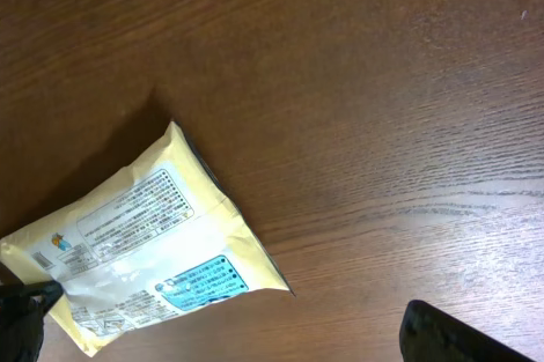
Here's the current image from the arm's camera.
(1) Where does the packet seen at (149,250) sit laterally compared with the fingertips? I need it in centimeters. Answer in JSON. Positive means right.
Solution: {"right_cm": -5.3}
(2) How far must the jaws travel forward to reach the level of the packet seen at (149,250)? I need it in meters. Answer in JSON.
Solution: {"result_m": 0.159}
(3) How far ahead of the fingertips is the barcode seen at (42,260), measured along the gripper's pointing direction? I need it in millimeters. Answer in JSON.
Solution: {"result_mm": 175}
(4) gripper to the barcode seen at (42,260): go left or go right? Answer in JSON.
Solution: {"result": "left"}
